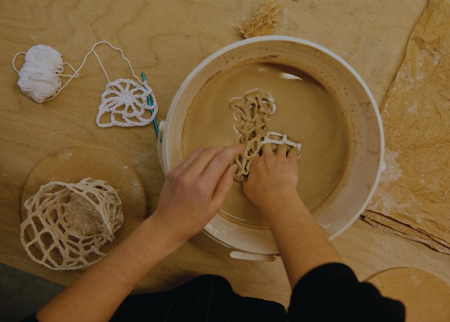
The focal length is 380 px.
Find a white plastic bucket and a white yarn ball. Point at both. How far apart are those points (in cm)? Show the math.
White plastic bucket: pixel (354, 116), depth ≈ 67.1 cm
White yarn ball: pixel (41, 72), depth ≈ 70.6 cm
Difference in the image plane ≈ 58.1 cm
Depth difference = 70.6 - 67.1 = 3.5 cm
Total distance = sqrt(difference in the image plane^2 + depth difference^2) = sqrt(58.1^2 + 3.5^2) = 58.2 cm
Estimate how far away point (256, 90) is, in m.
0.697
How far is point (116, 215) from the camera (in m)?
0.710
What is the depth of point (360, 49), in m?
0.739
